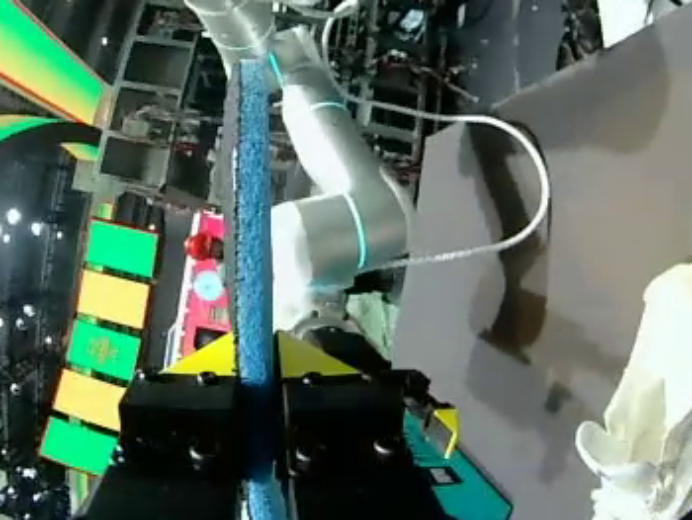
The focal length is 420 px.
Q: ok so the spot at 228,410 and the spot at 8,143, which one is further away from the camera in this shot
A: Of the spot at 228,410 and the spot at 8,143, the one with the larger depth is the spot at 8,143.
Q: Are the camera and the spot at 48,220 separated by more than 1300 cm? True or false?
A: False
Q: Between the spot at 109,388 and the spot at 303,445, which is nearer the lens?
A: Of the spot at 303,445 and the spot at 109,388, the camera is closer to the spot at 303,445.
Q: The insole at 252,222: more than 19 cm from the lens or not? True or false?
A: False
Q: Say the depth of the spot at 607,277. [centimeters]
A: Seen from the camera, the spot at 607,277 lies at a depth of 42.0 cm.
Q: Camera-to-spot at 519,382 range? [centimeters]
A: The camera sees the spot at 519,382 at a depth of 55.2 cm.
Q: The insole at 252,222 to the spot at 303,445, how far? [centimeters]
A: The insole at 252,222 and the spot at 303,445 sit about 4.9 cm from each other.
